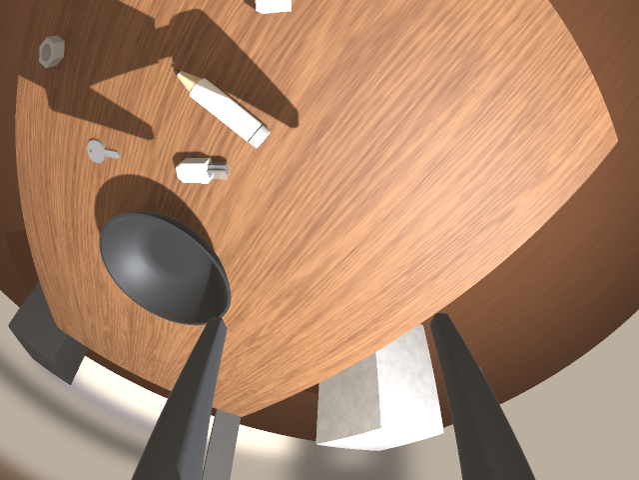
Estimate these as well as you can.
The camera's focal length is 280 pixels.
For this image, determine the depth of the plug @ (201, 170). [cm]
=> 18.8 cm
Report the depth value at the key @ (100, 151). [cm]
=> 18.6 cm
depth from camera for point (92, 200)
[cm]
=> 22.2 cm
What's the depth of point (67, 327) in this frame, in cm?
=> 43.4 cm
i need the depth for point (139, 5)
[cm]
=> 11.7 cm
